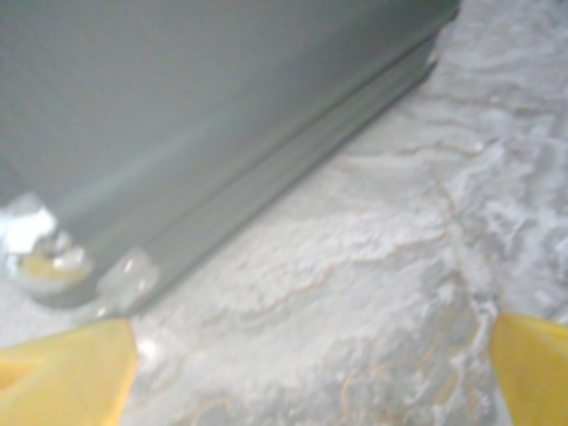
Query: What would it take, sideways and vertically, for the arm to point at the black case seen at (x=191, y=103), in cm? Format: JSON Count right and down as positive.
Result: {"right_cm": -3.4, "down_cm": -4.8}
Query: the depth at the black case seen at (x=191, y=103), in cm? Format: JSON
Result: {"estimate_cm": 10.8}
